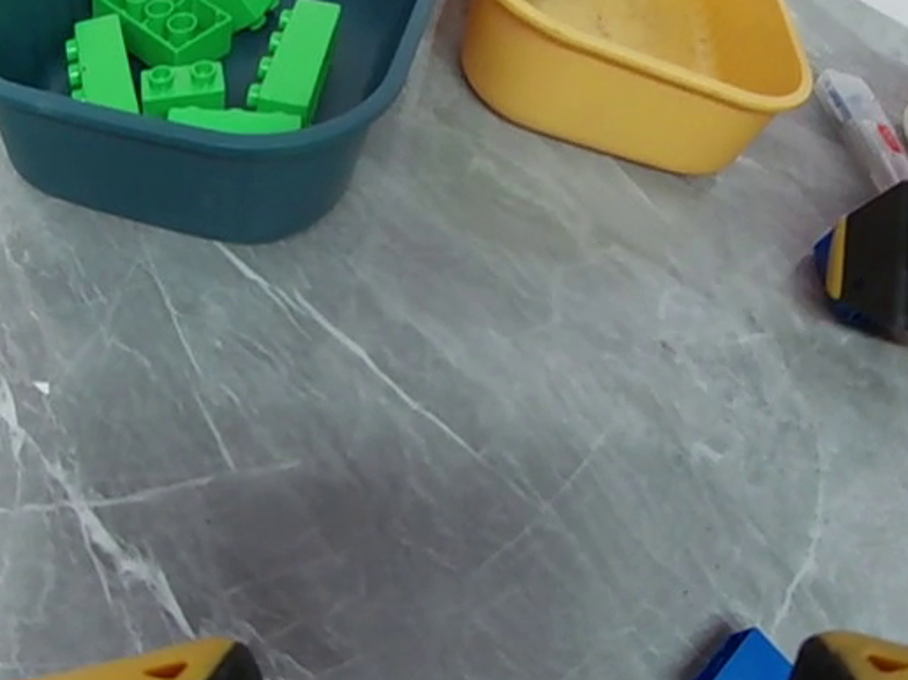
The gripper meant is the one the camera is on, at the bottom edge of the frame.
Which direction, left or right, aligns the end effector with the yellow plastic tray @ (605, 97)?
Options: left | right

right

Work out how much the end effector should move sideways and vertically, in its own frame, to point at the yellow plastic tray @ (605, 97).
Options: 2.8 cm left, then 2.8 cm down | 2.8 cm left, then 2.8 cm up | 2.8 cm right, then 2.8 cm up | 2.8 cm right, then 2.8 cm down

2.8 cm right, then 2.8 cm up

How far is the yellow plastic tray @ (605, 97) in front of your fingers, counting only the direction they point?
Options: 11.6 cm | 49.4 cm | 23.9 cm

23.9 cm

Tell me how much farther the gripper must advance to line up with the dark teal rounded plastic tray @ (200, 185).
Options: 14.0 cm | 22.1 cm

14.0 cm

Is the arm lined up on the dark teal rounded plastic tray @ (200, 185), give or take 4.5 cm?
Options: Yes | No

No

